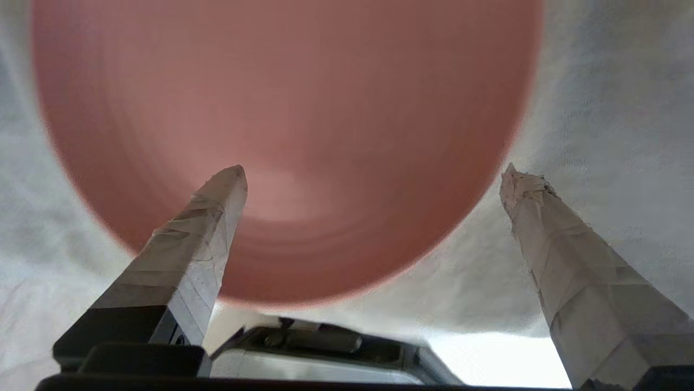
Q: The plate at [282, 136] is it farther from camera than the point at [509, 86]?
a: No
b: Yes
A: b: Yes
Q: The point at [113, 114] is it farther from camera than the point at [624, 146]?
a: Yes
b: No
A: a: Yes
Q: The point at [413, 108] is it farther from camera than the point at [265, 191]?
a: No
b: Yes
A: a: No
